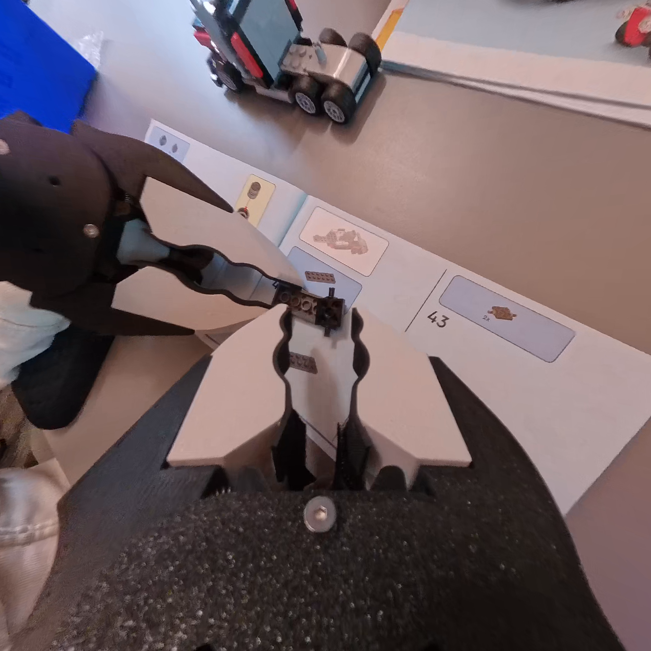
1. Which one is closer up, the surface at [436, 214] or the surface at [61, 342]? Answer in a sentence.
The surface at [436, 214] sits closer.
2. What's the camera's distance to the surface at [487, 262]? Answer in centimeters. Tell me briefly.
Around 13.5 centimeters.
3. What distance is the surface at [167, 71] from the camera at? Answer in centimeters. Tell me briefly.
25.6 centimeters or so.
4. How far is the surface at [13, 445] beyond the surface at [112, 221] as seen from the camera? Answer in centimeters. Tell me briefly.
Looks like 162.1 centimeters.
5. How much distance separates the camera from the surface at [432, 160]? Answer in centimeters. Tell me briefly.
Looks like 15.0 centimeters.
